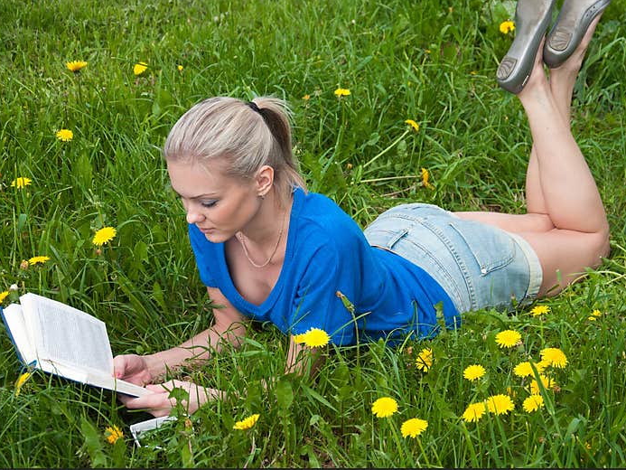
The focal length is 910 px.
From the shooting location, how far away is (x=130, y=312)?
2875mm

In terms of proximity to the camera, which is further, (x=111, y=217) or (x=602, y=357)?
(x=111, y=217)

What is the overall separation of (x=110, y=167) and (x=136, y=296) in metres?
0.57

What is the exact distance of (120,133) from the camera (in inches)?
137

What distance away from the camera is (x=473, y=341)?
8.39 feet

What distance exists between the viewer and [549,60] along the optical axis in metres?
3.23

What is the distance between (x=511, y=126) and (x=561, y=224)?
734 mm

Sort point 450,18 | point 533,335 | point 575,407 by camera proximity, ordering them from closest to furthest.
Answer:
1. point 575,407
2. point 533,335
3. point 450,18

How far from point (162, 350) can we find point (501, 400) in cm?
117

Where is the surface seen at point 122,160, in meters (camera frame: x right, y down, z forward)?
(-0.68, -0.27, 3.26)

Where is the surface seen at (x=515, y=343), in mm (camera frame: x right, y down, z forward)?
(544, 290, 2423)

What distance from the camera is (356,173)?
3520 millimetres

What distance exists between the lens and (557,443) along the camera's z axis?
207 cm

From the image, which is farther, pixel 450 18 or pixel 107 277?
pixel 450 18

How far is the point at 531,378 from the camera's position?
232cm

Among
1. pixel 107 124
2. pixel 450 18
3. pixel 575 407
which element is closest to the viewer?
pixel 575 407

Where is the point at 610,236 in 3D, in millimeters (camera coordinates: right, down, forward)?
(1102, 5, 3333)

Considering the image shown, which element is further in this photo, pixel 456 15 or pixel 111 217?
pixel 456 15

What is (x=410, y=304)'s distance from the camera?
272 centimetres

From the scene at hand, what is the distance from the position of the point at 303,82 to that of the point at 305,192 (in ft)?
4.37

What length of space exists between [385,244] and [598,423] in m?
1.00

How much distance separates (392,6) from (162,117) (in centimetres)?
141

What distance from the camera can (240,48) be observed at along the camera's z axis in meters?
3.89
